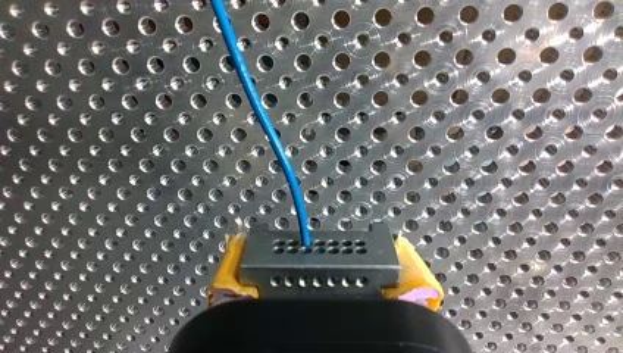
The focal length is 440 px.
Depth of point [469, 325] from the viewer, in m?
0.307 m or so.
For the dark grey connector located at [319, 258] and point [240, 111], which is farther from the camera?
The farther one is point [240, 111].
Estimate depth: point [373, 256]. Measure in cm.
Roughly 11.4 cm from the viewpoint.
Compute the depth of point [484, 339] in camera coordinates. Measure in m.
Its depth is about 0.310 m.
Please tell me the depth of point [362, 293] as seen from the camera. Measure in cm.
That's 11.4 cm.
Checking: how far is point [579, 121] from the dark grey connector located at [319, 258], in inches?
7.3 in
